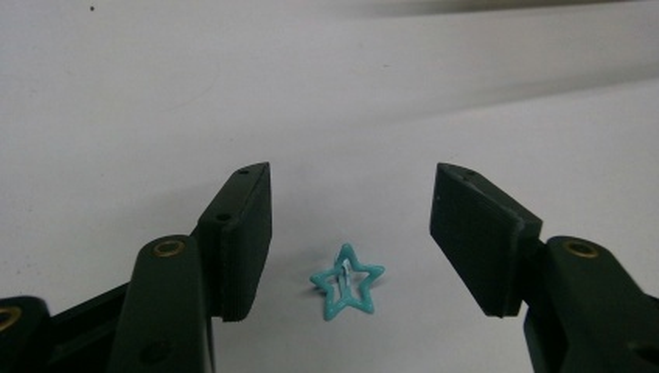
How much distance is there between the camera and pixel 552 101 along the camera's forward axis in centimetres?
20.0

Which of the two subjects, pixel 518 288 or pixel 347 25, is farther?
pixel 347 25

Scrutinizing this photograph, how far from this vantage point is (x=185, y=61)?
0.17 metres

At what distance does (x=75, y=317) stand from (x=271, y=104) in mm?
124

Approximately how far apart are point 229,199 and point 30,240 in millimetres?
98

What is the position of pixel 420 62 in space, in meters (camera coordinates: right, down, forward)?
(0.052, -0.072, 0.195)

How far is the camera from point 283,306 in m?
0.13

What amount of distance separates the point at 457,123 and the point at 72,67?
0.628 ft

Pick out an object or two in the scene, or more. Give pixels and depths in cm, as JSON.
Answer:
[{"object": "small teal star clip", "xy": [347, 280], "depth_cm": 13.9}]

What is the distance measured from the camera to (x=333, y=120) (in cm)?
17.0

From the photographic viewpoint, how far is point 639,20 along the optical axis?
9.75 inches

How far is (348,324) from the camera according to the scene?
0.444ft

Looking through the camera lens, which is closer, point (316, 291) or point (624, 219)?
point (316, 291)

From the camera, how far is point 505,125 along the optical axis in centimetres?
19.0

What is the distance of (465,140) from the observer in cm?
18.1

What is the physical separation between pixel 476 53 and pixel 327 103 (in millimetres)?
103

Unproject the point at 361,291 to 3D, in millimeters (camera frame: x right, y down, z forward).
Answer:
(13, 43, 139)

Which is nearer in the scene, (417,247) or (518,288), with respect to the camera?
(518,288)
